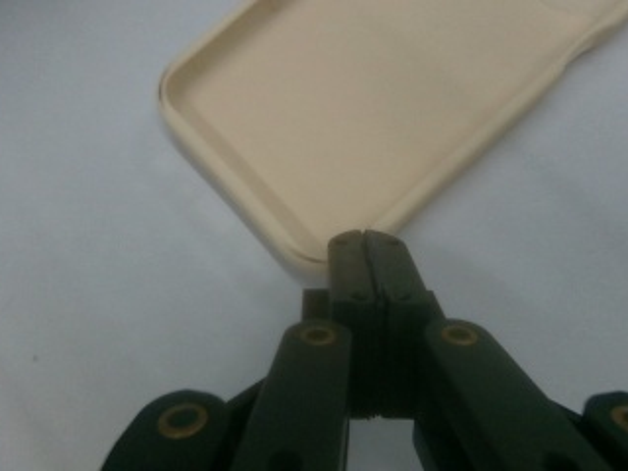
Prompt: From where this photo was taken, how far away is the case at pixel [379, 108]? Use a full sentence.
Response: The scene depth at the case at pixel [379, 108] is 125 millimetres.

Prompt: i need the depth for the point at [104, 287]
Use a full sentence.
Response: Along the camera's viewing axis, the point at [104, 287] is 122 millimetres out.

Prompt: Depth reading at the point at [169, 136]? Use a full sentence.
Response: The distance from the camera to the point at [169, 136] is 131 millimetres.

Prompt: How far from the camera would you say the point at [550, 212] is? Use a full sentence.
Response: The distance between the lens and the point at [550, 212] is 113 millimetres.

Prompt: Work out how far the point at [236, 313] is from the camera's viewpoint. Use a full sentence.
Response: The distance between the lens and the point at [236, 313] is 117 millimetres.

